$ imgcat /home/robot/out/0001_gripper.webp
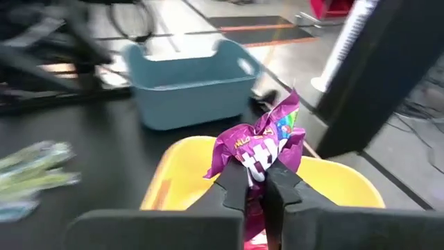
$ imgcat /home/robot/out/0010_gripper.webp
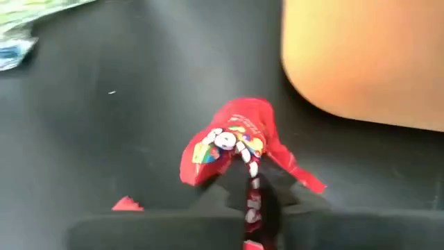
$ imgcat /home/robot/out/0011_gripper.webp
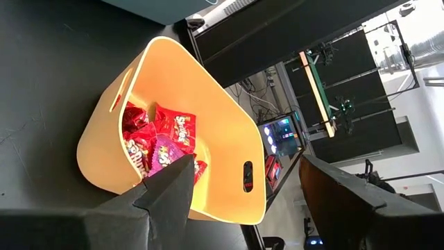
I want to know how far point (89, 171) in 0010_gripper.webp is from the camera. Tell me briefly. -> 14.1 cm.
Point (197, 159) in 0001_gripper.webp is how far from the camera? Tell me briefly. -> 32.8 cm or so.
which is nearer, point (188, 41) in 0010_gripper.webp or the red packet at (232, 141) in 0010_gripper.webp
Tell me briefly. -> Should be the red packet at (232, 141) in 0010_gripper.webp.
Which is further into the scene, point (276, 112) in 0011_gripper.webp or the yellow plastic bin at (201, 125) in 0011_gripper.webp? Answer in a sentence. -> Point (276, 112) in 0011_gripper.webp is farther.
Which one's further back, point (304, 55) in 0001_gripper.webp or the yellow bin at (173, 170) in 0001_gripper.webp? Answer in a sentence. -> Point (304, 55) in 0001_gripper.webp is the farther one.
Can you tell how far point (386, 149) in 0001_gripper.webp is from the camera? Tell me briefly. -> About 181.3 cm.
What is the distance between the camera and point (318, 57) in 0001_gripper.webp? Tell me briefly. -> About 301.8 cm from the camera.
